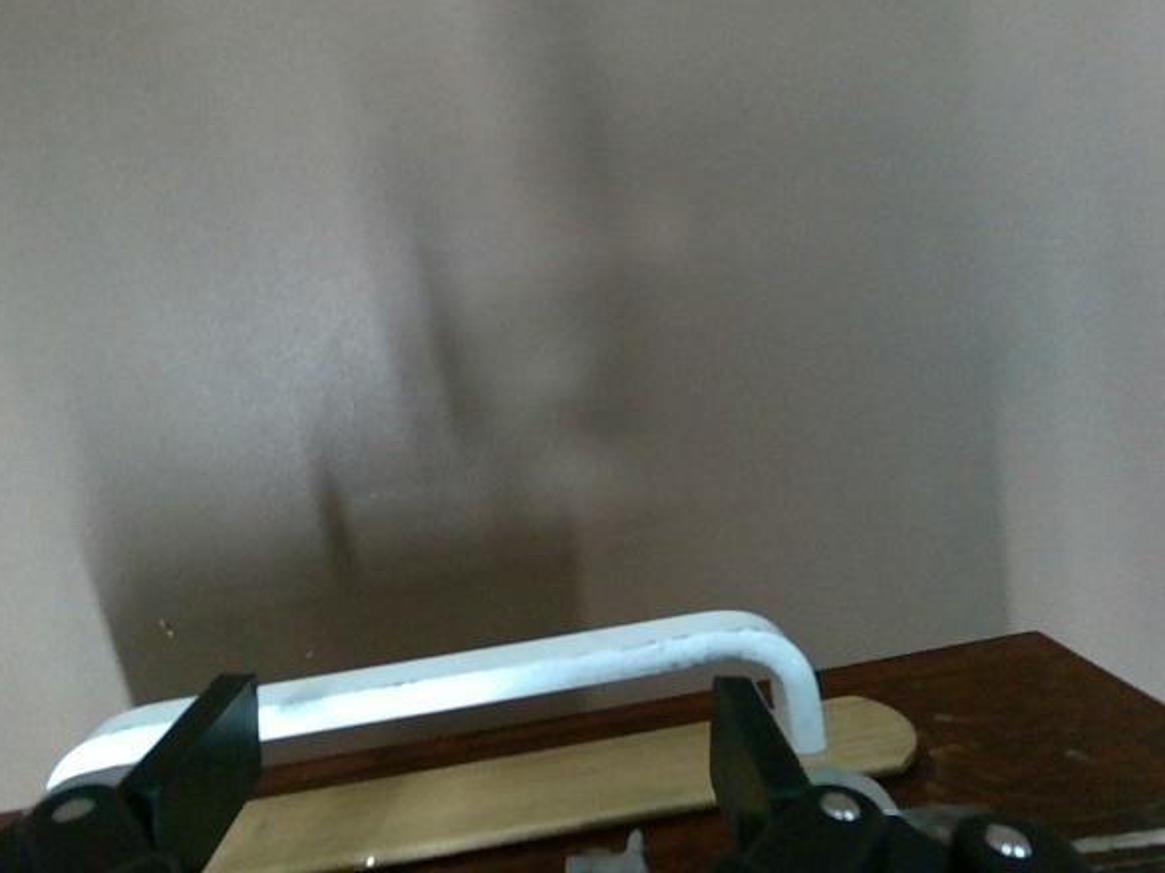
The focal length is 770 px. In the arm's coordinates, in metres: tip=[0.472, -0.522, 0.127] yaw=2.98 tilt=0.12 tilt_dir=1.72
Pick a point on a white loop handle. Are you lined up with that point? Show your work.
White loop handle: at (452, 683)
Where the gripper would land: (486, 695)
Offset right in the picture ~ -0.008 m
Offset up in the picture ~ 0.004 m
Picture right, in the arm's axes = (cos(yaw), sin(yaw)) = (cos(2.98), sin(2.98)) = (-0.987, 0.161)
Picture up, in the arm's axes = (-sin(yaw), cos(yaw)) = (-0.161, -0.987)
Move = offset right * picture right + offset up * picture up = -0.008 * (-0.987, 0.161) + 0.004 * (-0.161, -0.987) = (0.007, -0.005) m
Goal = tip + move = (0.472, -0.522) + (0.007, -0.005) = (0.479, -0.527) m
Distance to move = sqrt(0.007**2 + (-0.005)**2) = 0.009 m
Lined up (within 0.02 m)? 0.009 < 0.02, so yes
